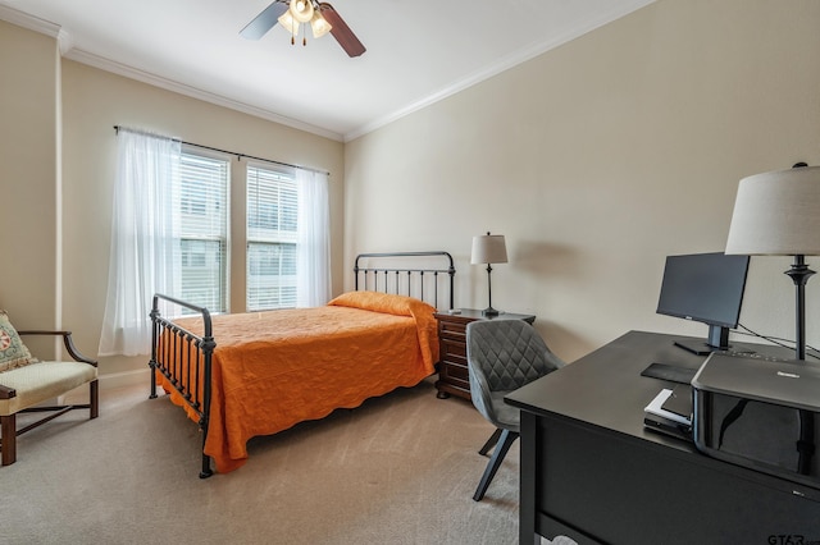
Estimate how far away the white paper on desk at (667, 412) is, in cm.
90.0
